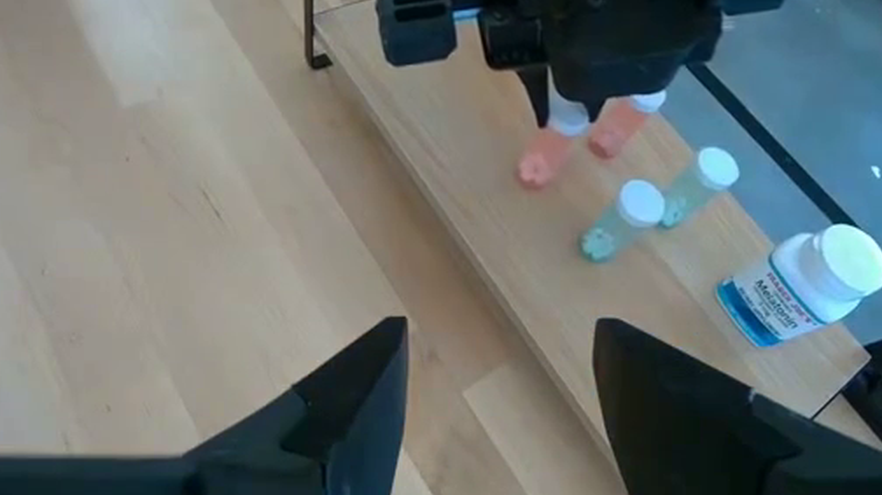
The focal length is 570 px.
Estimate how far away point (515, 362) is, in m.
0.369
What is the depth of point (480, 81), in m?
0.407
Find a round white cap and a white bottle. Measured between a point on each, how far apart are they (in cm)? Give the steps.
Round white cap: at (641, 203), depth ~ 30.9 cm
White bottle: at (795, 292), depth ~ 31.2 cm
Difference in the image plane ~ 10.0 cm
Depth difference = 31.2 - 30.9 = 0.3 cm
Distance = sqrt(difference in the image plane**2 + depth difference**2) = sqrt(10.0**2 + 0.3**2) = 10.0 cm
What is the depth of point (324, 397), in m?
0.072
